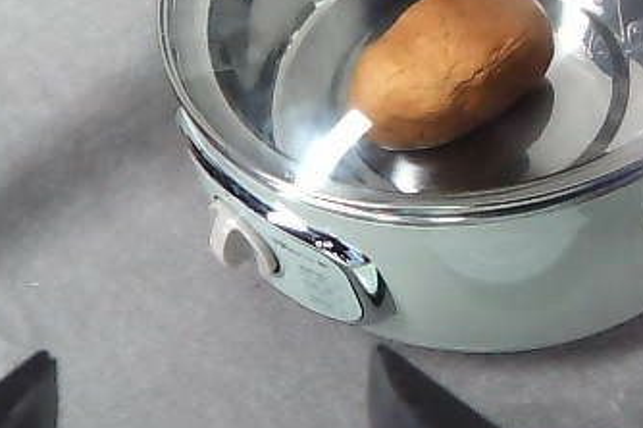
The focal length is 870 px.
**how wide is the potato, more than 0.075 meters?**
Nope

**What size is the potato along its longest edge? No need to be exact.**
0.08 meters

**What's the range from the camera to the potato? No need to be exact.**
0.36 meters

